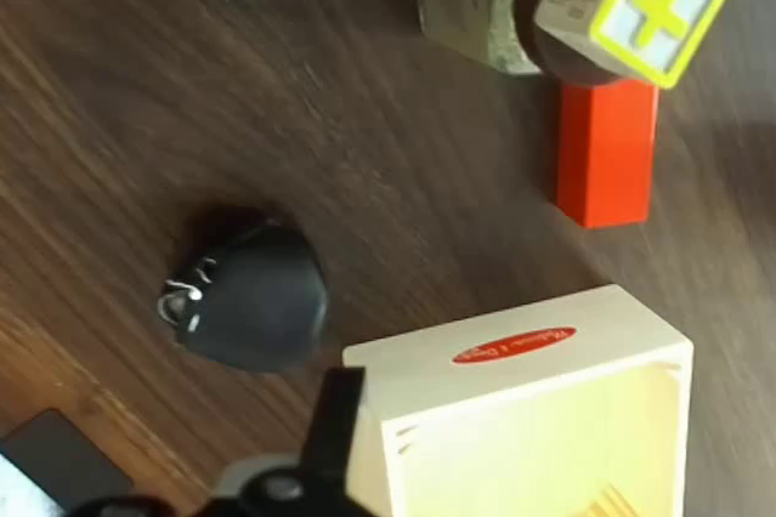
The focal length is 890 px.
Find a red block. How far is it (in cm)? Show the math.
Location: (604, 160)
Endpoints: (556, 152), (652, 157)
Size in pixels = sqrt((652 - 556)^2 + (157 - 152)^2) = 96 px
Physical size ≈ 3.8 cm
Depth = focal length * physical size / size in pixels = 890 * 3.8 / 96 = 35.2 cm
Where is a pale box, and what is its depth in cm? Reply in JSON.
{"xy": [599, 329], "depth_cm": 37.7}
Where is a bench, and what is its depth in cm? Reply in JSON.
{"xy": [391, 142], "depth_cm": 35.0}
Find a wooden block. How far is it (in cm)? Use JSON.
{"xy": [645, 7], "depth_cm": 20.3}
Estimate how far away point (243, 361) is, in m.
0.317
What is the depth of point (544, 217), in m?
0.389
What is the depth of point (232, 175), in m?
0.334
